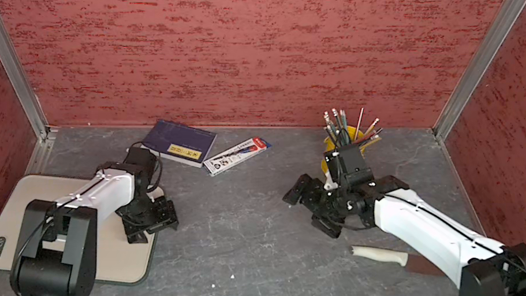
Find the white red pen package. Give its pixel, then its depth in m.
(246, 150), 1.162 m
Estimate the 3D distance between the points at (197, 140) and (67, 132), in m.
0.385
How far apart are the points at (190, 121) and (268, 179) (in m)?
0.310
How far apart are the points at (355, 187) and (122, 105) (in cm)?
76.4
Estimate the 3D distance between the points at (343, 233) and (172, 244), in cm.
41.4
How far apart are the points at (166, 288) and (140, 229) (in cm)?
14.8
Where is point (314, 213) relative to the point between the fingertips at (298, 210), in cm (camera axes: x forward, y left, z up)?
-10.2, -1.3, 0.5
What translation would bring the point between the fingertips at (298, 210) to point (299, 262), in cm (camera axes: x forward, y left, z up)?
4.6, -1.1, -12.4
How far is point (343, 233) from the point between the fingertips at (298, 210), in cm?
16.7
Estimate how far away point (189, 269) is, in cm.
95.4
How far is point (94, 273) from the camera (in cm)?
59.0
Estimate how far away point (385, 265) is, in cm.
96.5
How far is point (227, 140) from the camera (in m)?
1.209
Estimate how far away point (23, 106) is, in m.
1.166
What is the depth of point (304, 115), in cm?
123.9
